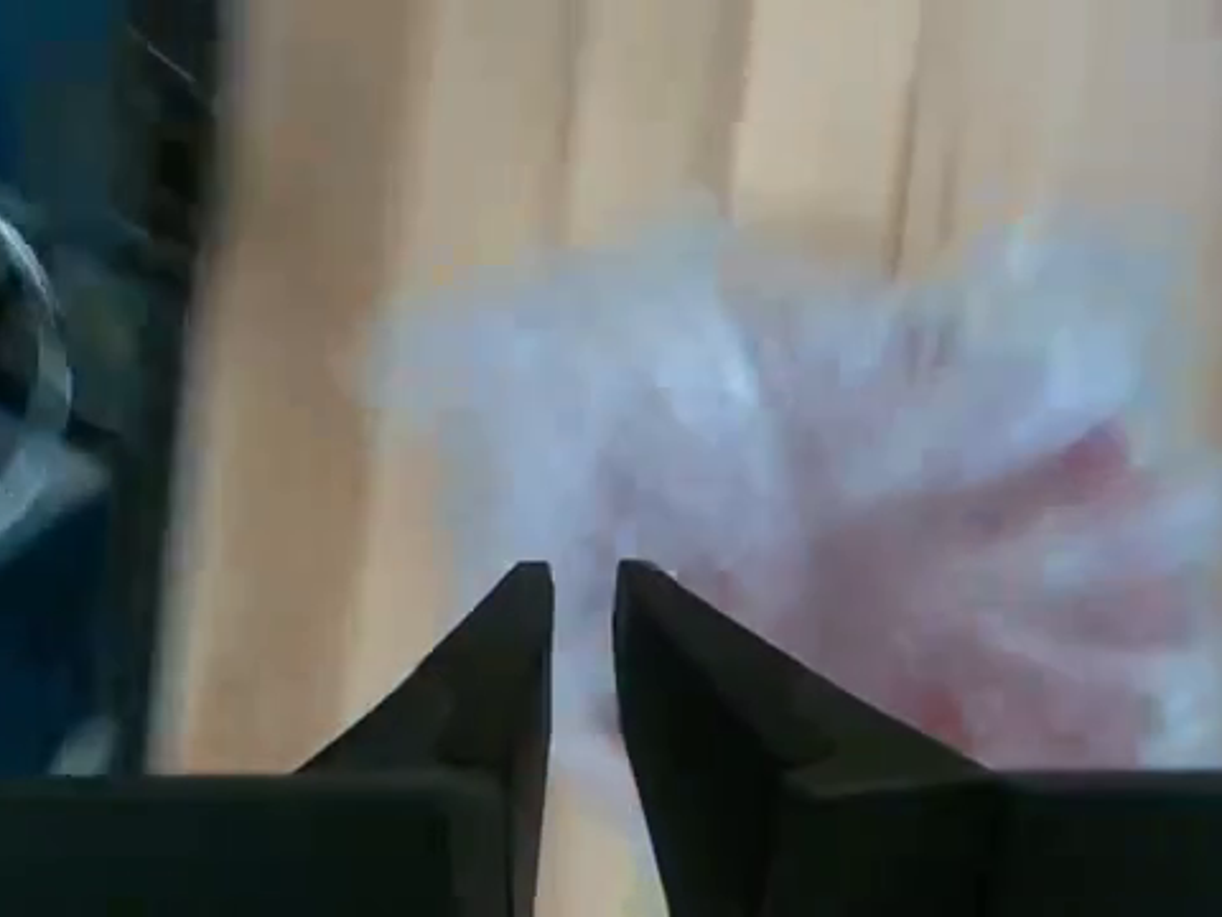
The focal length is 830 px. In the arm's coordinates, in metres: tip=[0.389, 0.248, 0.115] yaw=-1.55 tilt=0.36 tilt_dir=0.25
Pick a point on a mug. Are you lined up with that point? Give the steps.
Mug: at (1047, 602)
Spot straight below the gripper: (593, 526)
Error right in the picture ≈ 0.122 m
Error up in the picture ≈ -0.020 m
Picture right, in the arm's axes = (cos(yaw), sin(yaw)) = (cos(-1.55), sin(-1.55)) = (0.021, -1.000)
Picture up, in the arm's axes = (-sin(yaw), cos(yaw)) = (1.000, 0.021)
Move = error right · picture right + error up · picture up = 0.122 · (0.021, -1.000) + (-0.020) · (1.000, 0.021) = (-0.017, -0.122) m
New position = tip + move = (0.389, 0.248) + (-0.017, -0.122) = (0.372, 0.126) m
Distance to move = √((-0.017)² + (-0.122)²) = 0.123 m
Lined up (within 0.02 m)? 0.123 ≥ 0.02, so no
